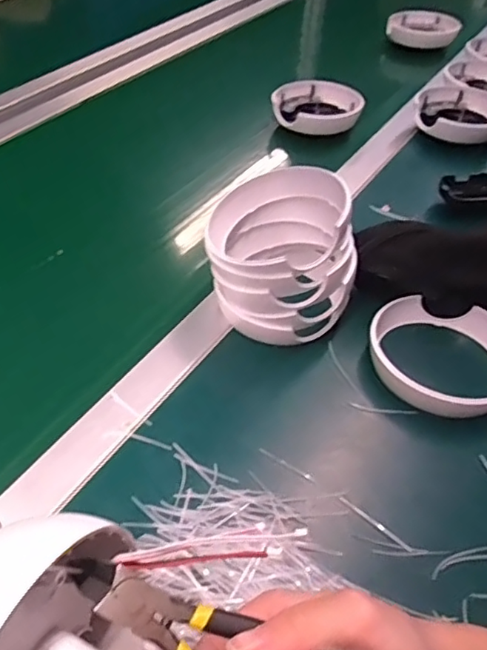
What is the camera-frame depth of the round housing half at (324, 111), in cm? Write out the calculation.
Edges: (271, 102), (365, 102)
Real size across the view ≈ 12.5 cm
Size in the image = 365 - 271 = 94 px
Focal length ≈ 570 px
Distance from the camera = focal length × real size / size in the image = 570 × 12.5 / 94 = 75.8 cm
